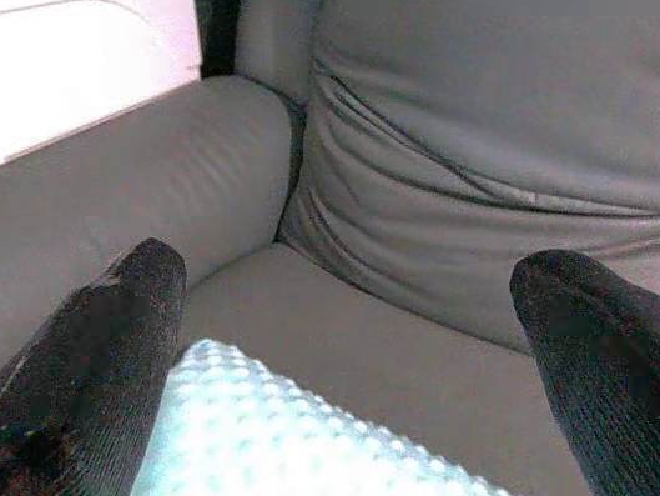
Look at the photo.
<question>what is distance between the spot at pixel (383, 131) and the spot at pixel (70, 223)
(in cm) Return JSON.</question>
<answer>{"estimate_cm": 31.0}</answer>
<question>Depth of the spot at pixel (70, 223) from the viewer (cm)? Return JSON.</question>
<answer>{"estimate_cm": 45.1}</answer>
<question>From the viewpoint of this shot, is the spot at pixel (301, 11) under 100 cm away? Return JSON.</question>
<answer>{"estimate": true}</answer>
